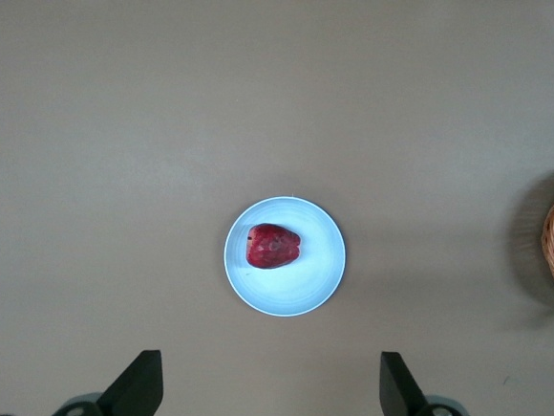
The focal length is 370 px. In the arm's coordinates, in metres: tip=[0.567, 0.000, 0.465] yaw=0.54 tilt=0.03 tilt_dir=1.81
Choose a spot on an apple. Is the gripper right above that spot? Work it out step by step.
Apple: at (273, 245)
Going straight down, the gripper lands at: (286, 257)
Offset right in the image ≈ -0.018 m
Offset up in the image ≈ 0.020 m
Image right, in the arm's axes = (cos(yaw), sin(yaw)) = (cos(0.54), sin(0.54)) = (0.858, 0.514)
Image up, in the arm's axes = (-sin(yaw), cos(yaw)) = (-0.514, 0.858)
Move = offset right × image right + offset up × image up = -0.018 × (0.858, 0.514) + 0.020 × (-0.514, 0.858) = (-0.026, 0.008) m
New position = tip + move = (0.567, 0.000) + (-0.026, 0.008) = (0.541, 0.008) m
Distance to move = √((-0.026)² + 0.008²) = 0.027 m
Lined up (within 0.02 m)? 0.027 ≥ 0.02, so no
